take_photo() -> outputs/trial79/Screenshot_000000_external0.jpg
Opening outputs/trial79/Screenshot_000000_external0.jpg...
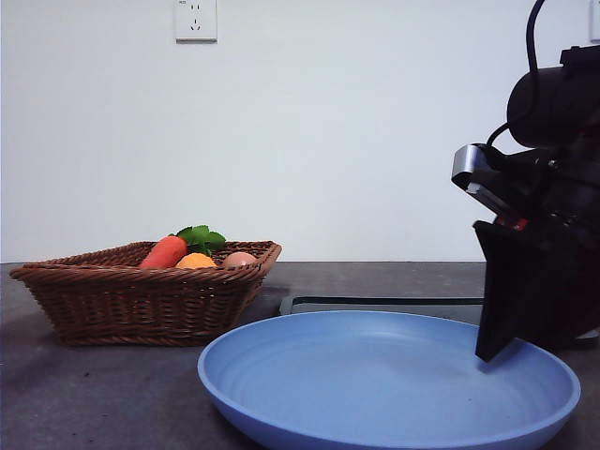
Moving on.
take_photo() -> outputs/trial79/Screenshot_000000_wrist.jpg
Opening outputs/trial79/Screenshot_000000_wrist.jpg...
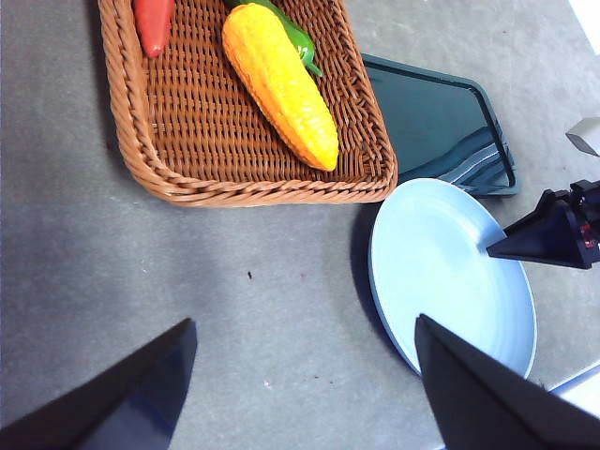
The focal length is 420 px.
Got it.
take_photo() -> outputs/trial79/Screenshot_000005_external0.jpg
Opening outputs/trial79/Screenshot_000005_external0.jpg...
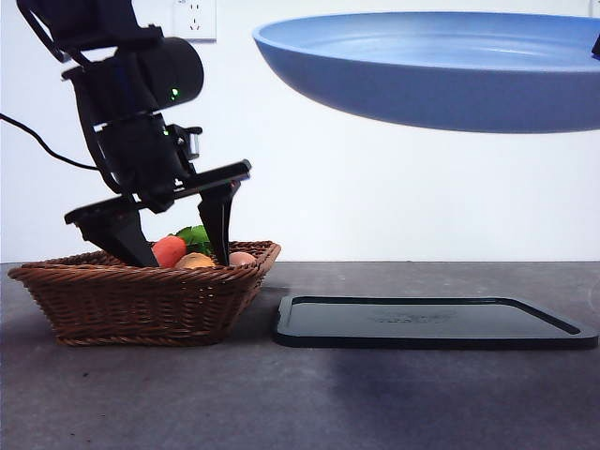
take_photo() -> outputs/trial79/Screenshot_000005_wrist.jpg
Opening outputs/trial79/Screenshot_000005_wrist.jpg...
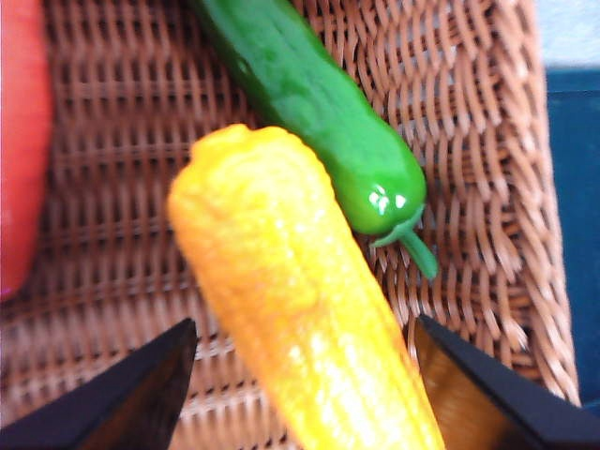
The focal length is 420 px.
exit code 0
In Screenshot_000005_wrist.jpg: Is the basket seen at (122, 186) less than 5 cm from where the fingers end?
No
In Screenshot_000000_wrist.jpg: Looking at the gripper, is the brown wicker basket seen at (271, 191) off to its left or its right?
left
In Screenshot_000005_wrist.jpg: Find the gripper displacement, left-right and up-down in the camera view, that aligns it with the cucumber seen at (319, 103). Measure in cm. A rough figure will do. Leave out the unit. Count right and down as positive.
[+0, -6]
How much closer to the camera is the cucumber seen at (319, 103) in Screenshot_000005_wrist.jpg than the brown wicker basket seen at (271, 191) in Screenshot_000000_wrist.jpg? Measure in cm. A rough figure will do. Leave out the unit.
12
